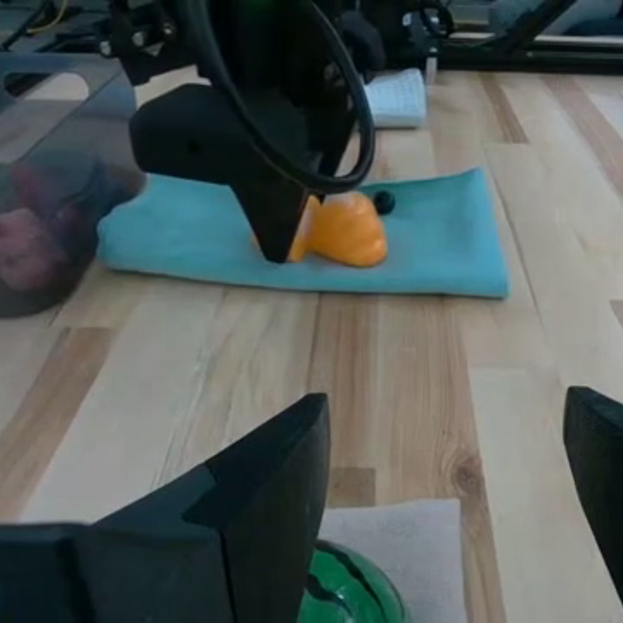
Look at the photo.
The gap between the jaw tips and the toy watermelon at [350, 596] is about 0.048 meters.
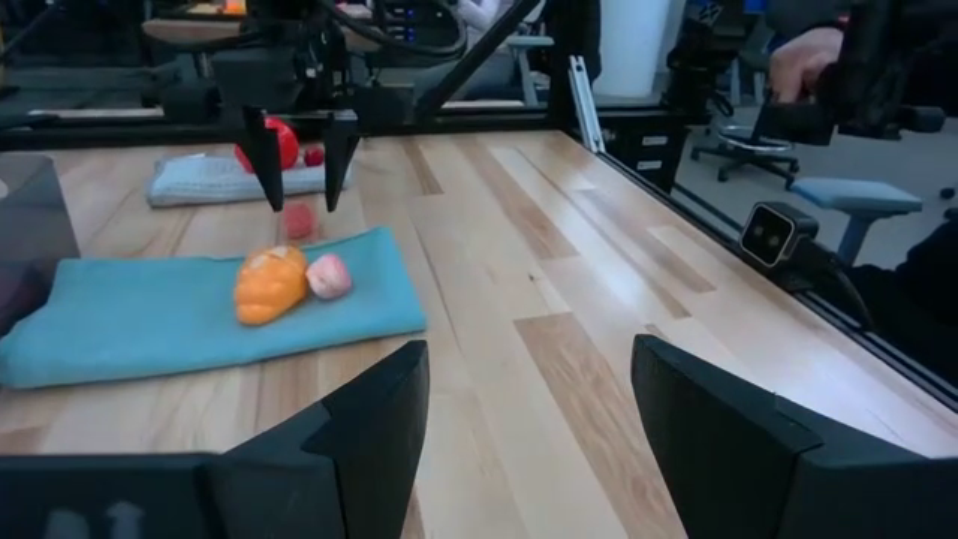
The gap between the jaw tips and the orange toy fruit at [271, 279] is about 0.255 meters.
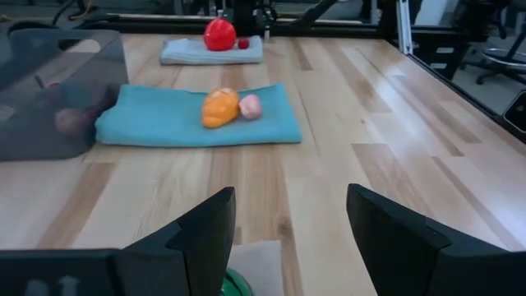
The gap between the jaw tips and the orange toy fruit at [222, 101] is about 0.237 meters.
